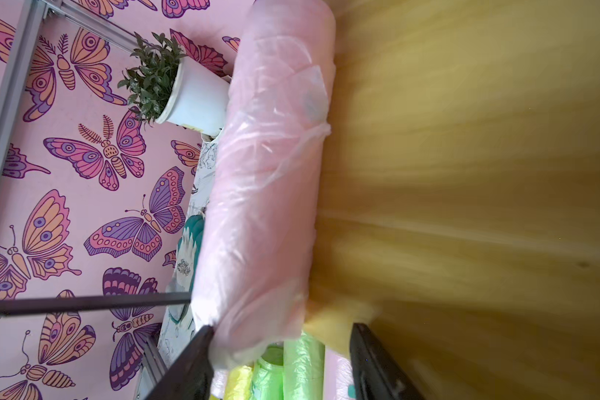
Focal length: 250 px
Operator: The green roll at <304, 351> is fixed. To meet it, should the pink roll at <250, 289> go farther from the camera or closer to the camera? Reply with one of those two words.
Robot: farther
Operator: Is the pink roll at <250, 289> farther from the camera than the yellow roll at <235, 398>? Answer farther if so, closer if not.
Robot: closer
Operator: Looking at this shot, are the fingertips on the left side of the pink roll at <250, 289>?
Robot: no
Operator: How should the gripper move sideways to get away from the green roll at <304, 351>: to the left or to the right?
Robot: left
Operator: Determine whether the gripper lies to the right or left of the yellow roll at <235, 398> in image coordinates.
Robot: right
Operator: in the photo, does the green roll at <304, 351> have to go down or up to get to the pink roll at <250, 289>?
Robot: up
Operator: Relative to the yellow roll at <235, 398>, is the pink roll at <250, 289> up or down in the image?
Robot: up
